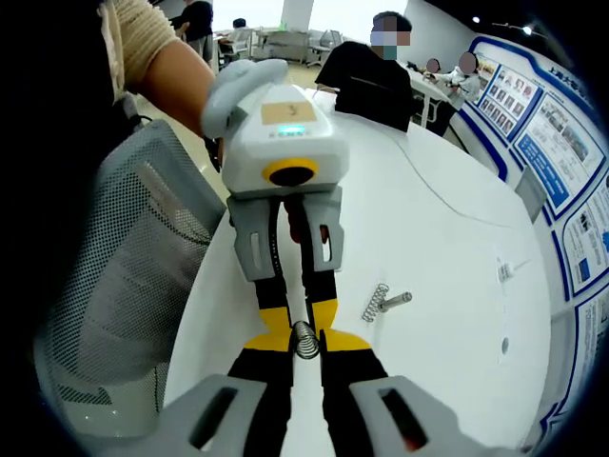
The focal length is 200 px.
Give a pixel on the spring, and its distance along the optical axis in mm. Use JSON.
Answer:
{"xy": [304, 338], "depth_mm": 114}

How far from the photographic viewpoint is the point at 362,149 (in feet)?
1.29

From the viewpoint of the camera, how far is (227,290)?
0.22m

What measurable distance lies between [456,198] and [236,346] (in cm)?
52.3

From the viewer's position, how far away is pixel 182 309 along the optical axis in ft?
0.76

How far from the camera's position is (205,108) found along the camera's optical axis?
0.247 ft

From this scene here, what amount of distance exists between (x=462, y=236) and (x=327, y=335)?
386 mm

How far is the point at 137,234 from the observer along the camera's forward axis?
6.32 inches

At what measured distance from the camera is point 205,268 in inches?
8.91

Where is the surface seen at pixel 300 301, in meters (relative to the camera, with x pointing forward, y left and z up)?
(0.227, 0.010, -0.076)

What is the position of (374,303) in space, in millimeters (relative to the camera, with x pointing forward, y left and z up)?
(238, -84, -85)

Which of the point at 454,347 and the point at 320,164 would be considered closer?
the point at 320,164

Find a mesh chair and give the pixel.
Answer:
[124,285]

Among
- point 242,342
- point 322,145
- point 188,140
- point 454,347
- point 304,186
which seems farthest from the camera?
point 188,140

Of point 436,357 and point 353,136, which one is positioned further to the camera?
point 353,136

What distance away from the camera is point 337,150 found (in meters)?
0.09

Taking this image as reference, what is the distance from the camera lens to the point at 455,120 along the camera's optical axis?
2.42 meters

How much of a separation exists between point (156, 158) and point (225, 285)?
169mm

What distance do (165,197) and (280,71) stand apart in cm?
20.7
